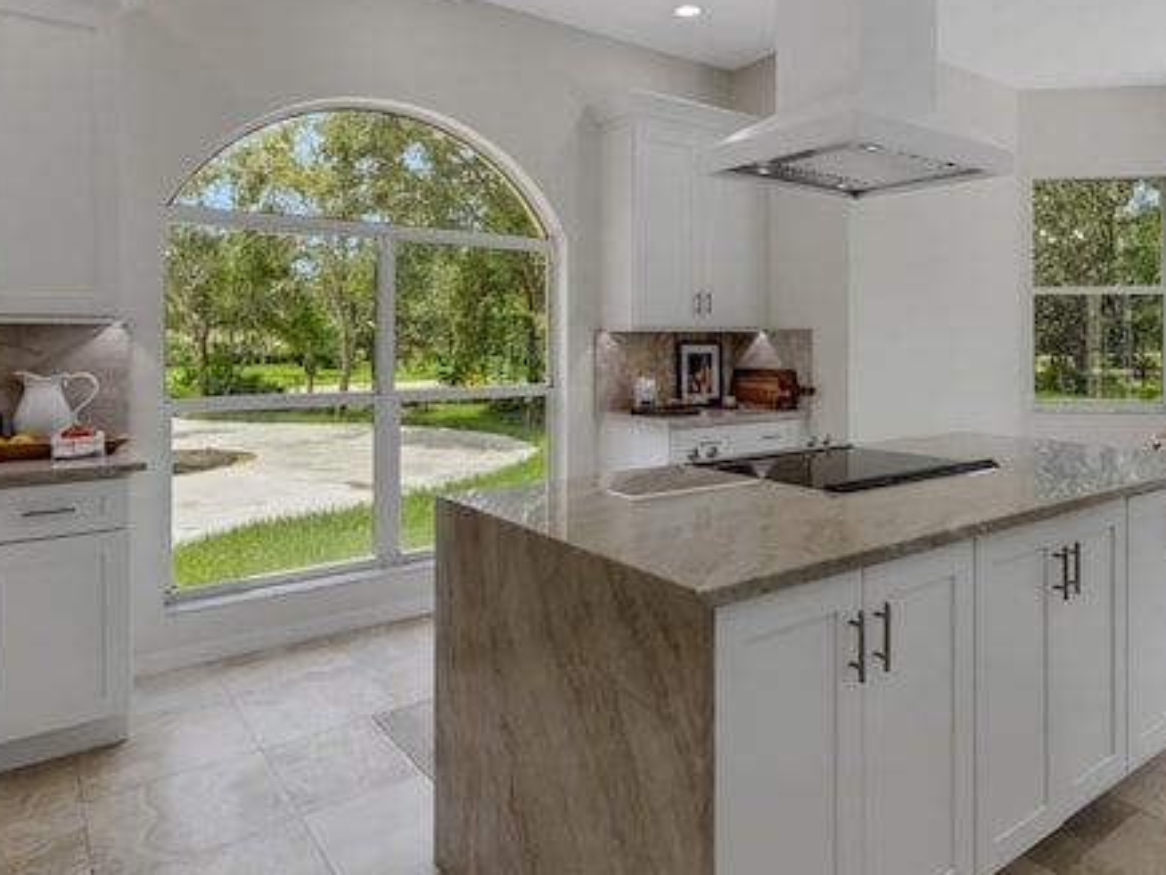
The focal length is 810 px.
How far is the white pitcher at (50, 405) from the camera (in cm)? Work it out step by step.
Endpoints: (21, 393), (98, 393)
Actual span ≈ 27.7 cm
Span in the image = 98 - 21 = 77 px
Depth = focal length · actual span / span in the image = 810 · 27.7 / 77 = 291.4 cm
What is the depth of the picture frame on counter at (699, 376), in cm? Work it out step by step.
Endpoints: (699, 339), (699, 405)
Actual span ≈ 41.0 cm
Span in the image = 405 - 339 = 66 px
Depth = focal length · actual span / span in the image = 810 · 41.0 / 66 = 503.2 cm
